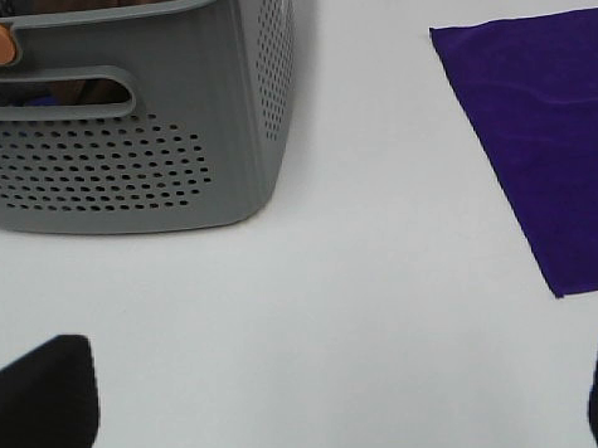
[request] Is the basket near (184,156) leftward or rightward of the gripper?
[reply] left
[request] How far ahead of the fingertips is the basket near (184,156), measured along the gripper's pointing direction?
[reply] roughly 29 cm
